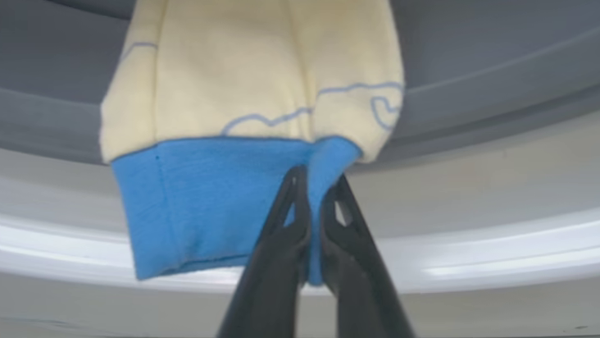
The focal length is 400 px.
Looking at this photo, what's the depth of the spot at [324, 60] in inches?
3.9
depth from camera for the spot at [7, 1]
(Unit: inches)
4.3
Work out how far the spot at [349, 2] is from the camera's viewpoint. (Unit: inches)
3.8
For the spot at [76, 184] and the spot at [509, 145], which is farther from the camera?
spot at [76, 184]
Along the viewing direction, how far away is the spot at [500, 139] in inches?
4.3
